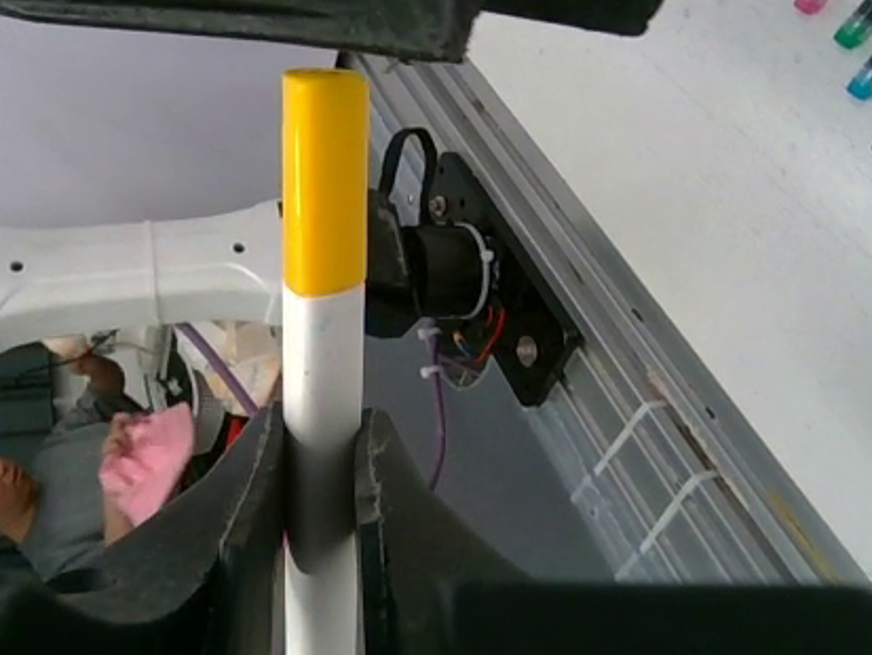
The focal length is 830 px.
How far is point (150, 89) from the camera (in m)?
0.739
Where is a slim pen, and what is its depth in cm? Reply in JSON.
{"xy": [813, 3], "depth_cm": 33.2}
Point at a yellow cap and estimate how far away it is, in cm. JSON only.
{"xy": [326, 113], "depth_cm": 11.0}
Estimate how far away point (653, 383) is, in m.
0.441
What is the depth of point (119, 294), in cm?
45.5
